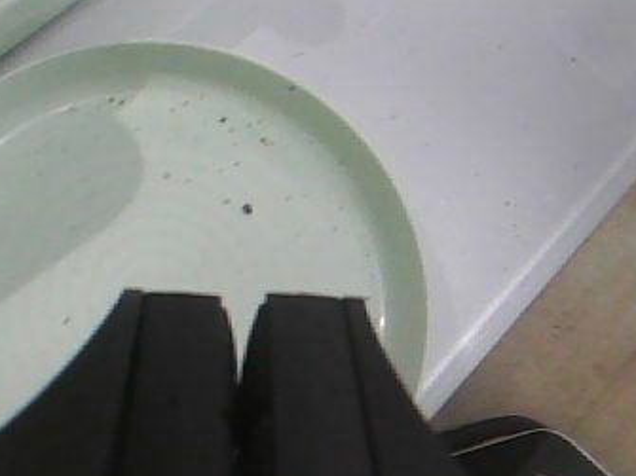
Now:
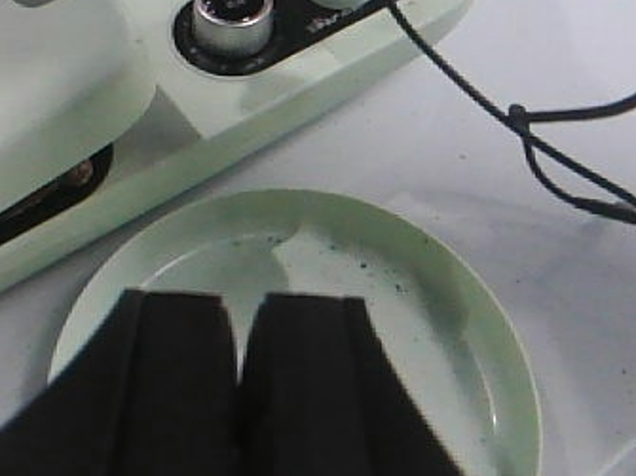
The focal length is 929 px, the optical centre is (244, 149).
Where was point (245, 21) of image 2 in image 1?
out of view
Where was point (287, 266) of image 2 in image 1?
[136, 130]
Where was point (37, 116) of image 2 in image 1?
out of view
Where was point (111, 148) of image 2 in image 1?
out of view
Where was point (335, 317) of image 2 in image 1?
on the gripper
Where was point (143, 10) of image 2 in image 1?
out of view
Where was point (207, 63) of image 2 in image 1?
out of view
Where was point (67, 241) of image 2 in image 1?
out of view
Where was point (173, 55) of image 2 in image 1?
out of view
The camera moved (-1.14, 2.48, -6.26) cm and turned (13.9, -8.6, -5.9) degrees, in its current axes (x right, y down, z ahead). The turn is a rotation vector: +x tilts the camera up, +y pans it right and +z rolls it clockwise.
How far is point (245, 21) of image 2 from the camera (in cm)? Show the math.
Match in image 1: out of view, so can't triangulate
Depth: about 38.1 cm
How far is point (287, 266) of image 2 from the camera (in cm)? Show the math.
Match in image 1: (136, 130)
Lens distortion: small
Without the rotation = (136, 130) rotated by (-13.9, 8.6, 5.9) degrees = (266, 354)
Disparity in y = 354 - 266 = 88 px
Pixels from centre = 354 - 149 = 205 px
Depth = (focal length * move down - pixels from centre * move ahead) / disparity = (929 * 2.48 - 205 * (-6.26)) / 88 = (2303.92 - (-1283.3)) / 88 = 3587.22 / 88 = 40.8 cm
